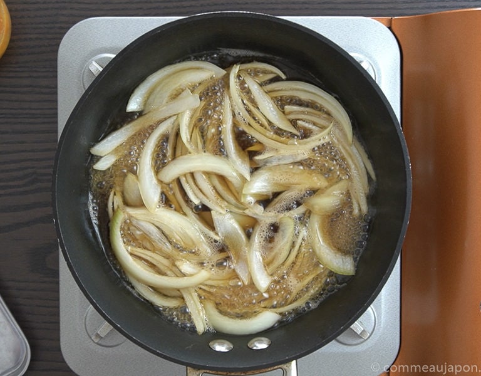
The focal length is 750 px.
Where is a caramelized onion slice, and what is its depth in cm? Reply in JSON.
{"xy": [144, 123], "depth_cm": 54.6}
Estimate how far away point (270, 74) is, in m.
0.553
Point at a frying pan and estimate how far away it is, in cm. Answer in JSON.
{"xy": [225, 52], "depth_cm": 55.3}
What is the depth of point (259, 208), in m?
0.547
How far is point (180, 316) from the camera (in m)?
0.553
